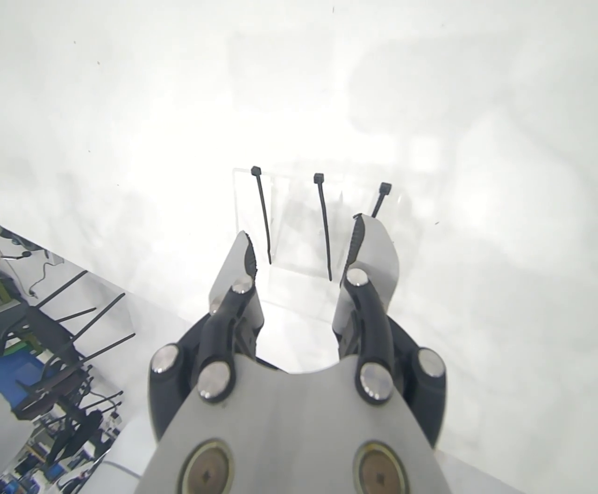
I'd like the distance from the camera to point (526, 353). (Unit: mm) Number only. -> 144
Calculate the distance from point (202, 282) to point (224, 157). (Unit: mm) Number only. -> 145
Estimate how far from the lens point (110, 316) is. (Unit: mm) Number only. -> 2010
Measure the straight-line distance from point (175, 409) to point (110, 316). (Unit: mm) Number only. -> 2783
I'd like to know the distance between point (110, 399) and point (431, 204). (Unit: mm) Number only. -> 4927
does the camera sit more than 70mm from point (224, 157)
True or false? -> True.
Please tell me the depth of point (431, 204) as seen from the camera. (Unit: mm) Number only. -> 131
